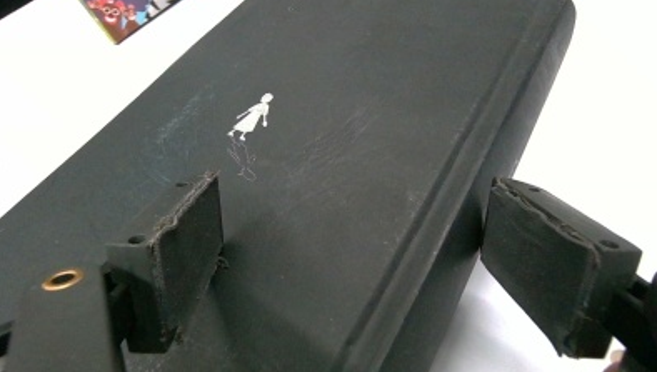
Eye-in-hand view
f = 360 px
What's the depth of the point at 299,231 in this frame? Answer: 93 mm
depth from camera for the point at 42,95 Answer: 259 mm
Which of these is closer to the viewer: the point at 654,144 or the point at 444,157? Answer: the point at 444,157
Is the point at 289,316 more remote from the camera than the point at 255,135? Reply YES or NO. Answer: NO
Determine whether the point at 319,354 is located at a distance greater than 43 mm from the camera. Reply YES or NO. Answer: YES
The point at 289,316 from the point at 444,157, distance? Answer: 56 mm
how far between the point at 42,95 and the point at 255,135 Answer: 229 mm
